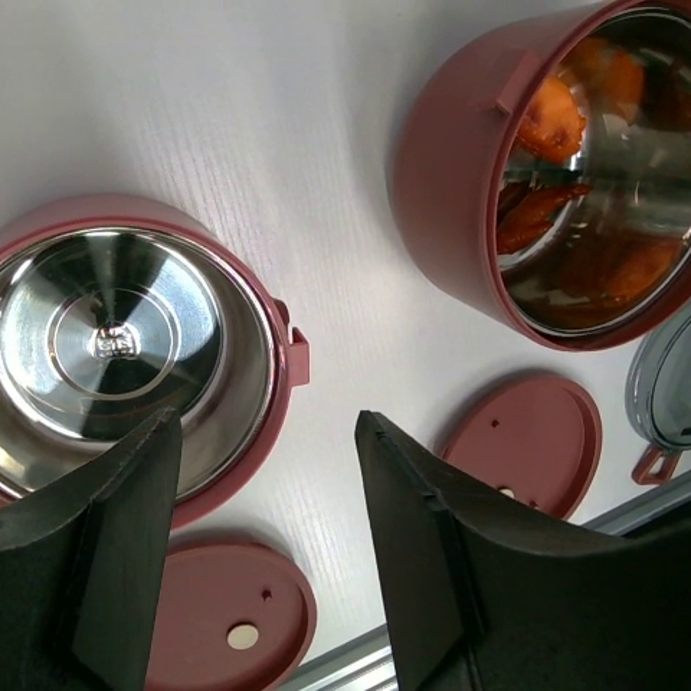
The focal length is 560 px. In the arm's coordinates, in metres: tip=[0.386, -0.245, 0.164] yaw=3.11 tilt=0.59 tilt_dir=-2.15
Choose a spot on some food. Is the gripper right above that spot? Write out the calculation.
Food: pixel (552, 128)
Going straight down, the gripper lands at: (178, 289)
Error right in the picture ≈ 0.191 m
Error up in the picture ≈ 0.077 m
Picture right, in the arm's axes = (cos(yaw), sin(yaw)) = (cos(3.11), sin(3.11)) = (-1.000, 0.032)
Picture up, in the arm's axes = (-sin(yaw), cos(yaw)) = (-0.032, -1.000)
Move = error right × picture right + error up × picture up = 0.191 × (-1.000, 0.032) + 0.077 × (-0.032, -1.000) = (-0.193, -0.071) m
Target = tip + move = (0.386, -0.245) + (-0.193, -0.071) = (0.193, -0.316) m
Length of the move = √((-0.193)² + (-0.071)²) = 0.206 m
Lined up (within 0.02 m)? 0.206 ≥ 0.02, so no
